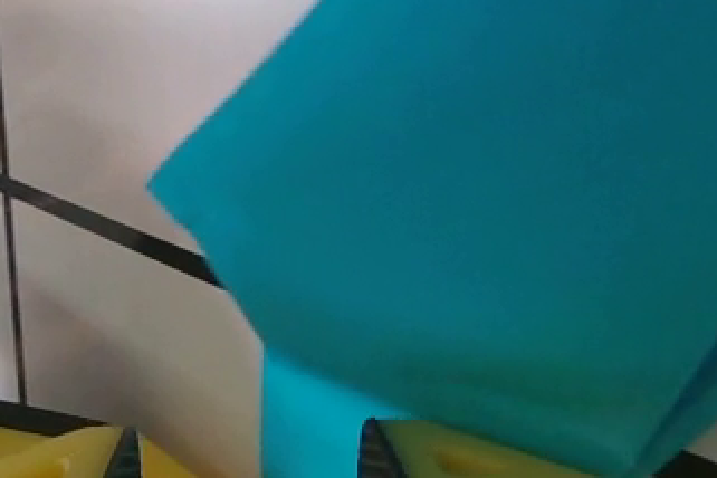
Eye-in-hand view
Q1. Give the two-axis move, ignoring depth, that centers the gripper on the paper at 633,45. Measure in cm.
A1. Translate 3.2 cm to the right and 4.7 cm up.

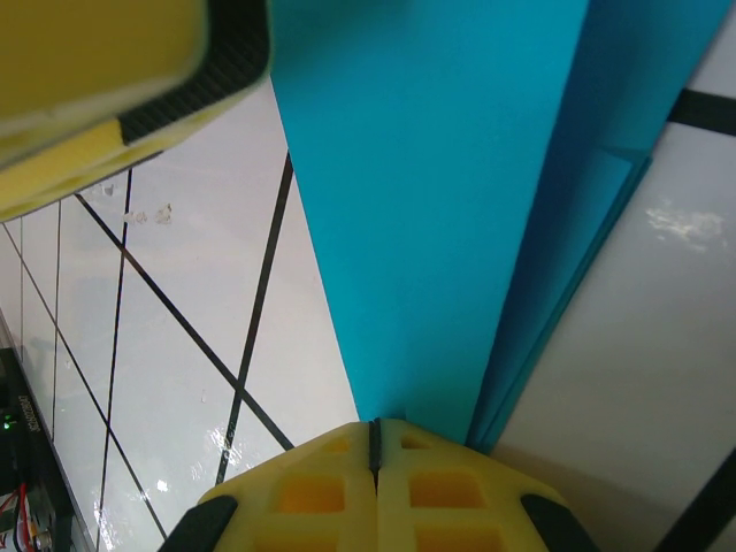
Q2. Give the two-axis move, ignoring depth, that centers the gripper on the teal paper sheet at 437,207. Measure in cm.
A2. Translate 1.0 cm to the right and 4.8 cm up.

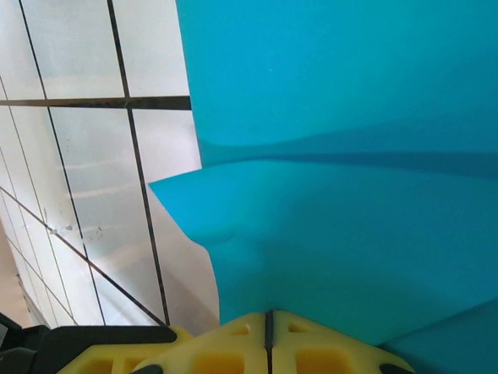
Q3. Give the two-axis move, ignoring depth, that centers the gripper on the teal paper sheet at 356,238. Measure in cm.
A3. Translate 1.7 cm to the right and 3.7 cm up.

